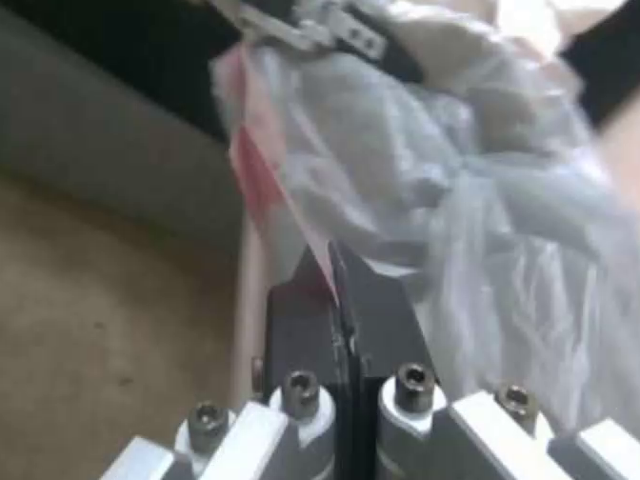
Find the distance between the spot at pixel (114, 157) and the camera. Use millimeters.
546 mm

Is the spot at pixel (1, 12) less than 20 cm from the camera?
No

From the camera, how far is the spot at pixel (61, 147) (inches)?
21.1 in

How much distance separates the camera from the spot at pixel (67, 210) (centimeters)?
61.1 cm

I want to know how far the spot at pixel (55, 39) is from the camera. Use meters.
0.445 m

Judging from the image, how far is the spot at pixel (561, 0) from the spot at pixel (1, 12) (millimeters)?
679 mm

